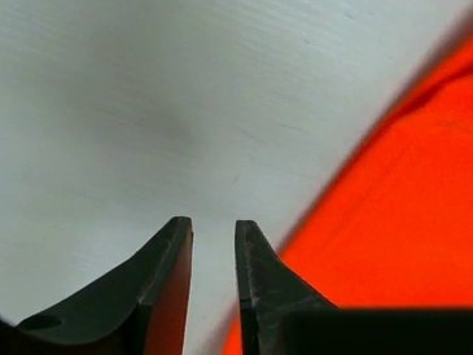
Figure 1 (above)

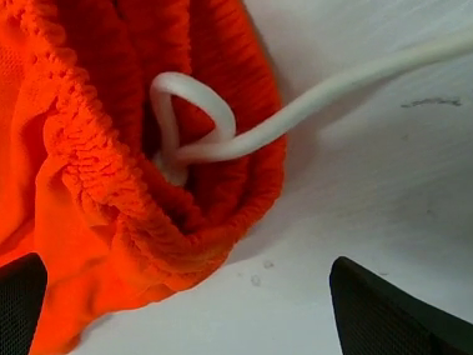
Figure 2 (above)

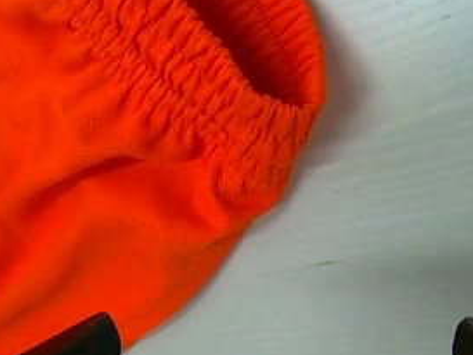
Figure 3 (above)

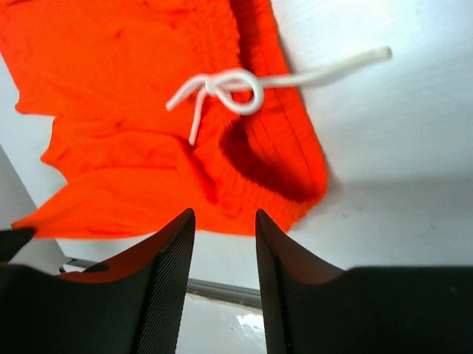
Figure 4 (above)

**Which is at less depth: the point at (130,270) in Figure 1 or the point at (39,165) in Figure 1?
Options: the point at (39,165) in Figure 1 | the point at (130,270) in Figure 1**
the point at (130,270) in Figure 1

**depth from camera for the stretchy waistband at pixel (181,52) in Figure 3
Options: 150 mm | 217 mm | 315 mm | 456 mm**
217 mm

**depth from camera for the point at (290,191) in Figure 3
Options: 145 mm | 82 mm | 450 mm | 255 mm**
255 mm

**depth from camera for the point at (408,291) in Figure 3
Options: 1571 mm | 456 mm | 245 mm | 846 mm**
245 mm

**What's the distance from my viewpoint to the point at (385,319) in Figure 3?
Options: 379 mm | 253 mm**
253 mm

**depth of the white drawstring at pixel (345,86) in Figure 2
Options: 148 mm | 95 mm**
148 mm

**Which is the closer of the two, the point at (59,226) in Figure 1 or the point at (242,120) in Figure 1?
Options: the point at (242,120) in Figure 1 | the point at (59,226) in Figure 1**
the point at (242,120) in Figure 1

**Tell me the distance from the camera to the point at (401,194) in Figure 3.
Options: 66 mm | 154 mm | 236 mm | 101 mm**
236 mm

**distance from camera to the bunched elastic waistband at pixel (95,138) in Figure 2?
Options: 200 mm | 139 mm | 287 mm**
139 mm

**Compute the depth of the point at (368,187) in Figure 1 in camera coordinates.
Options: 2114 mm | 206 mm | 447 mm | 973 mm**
206 mm

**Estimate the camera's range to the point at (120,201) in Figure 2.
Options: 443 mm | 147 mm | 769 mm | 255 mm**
147 mm

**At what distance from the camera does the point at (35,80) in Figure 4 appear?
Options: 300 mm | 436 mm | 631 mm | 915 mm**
436 mm

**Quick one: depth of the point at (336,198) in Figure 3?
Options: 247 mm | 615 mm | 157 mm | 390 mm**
247 mm

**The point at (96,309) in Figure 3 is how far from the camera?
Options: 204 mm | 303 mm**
303 mm

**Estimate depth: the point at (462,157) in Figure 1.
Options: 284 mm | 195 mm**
195 mm

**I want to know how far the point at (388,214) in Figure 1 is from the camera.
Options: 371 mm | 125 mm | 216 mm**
216 mm

